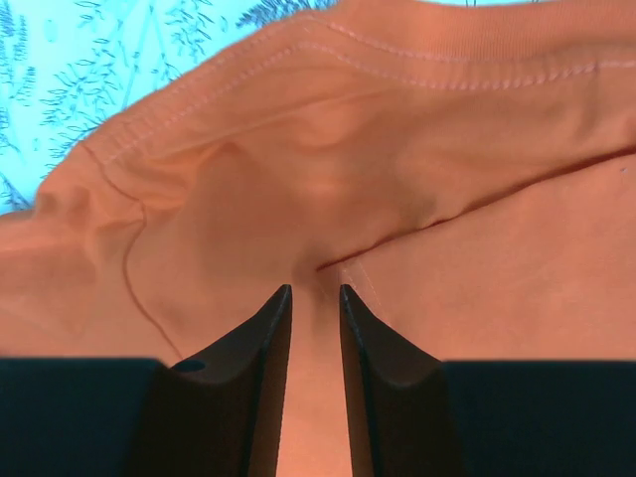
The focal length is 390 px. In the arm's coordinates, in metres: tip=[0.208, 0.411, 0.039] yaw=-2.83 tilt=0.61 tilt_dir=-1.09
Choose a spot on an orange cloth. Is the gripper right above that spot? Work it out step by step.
Orange cloth: at (431, 158)
Where the gripper would land: (319, 279)
Offset right in the image ≈ 0.042 m
Offset up in the image ≈ 0.051 m
Image right, in the arm's axes = (cos(yaw), sin(yaw)) = (cos(-2.83), sin(-2.83)) = (-0.952, -0.307)
Image up, in the arm's axes = (-sin(yaw), cos(yaw)) = (0.307, -0.952)
Move = offset right × image right + offset up × image up = 0.042 × (-0.952, -0.307) + 0.051 × (0.307, -0.952) = (-0.024, -0.061) m
Target = tip + move = (0.208, 0.411) + (-0.024, -0.061) = (0.184, 0.350) m
Length of the move = √((-0.024)² + (-0.061)²) = 0.066 m
Lined up (within 0.02 m)? 0.066 ≥ 0.02, so no
